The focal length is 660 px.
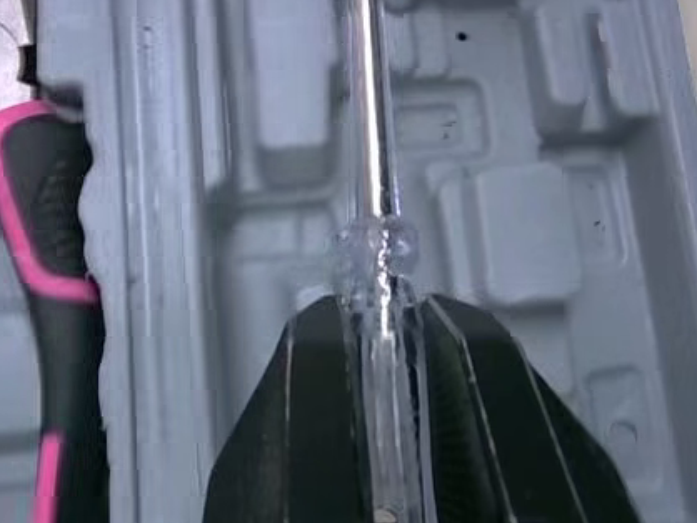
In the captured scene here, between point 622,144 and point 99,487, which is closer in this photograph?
point 99,487

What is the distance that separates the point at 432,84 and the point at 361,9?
0.119 feet

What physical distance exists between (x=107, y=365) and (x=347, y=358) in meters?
0.074

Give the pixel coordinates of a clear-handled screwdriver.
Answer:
[362, 109]

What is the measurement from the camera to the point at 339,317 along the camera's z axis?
3.44 inches

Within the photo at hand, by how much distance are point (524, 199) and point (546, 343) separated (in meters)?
0.032

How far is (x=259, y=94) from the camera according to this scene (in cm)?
14.6

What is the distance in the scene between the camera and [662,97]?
0.158 metres

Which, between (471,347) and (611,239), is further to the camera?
(611,239)

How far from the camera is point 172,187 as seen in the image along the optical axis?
0.139m

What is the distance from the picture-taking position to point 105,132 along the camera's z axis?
5.54 inches

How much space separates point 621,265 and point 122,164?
0.375ft

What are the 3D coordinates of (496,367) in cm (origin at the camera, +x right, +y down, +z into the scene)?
(1.6, 1.2, 7.1)

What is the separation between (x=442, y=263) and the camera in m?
0.142

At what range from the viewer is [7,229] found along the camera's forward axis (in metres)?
0.131

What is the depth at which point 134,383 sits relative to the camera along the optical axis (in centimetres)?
13.2

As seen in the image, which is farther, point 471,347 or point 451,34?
point 451,34

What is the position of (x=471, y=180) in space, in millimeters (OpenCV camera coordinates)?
(27, -18, 146)
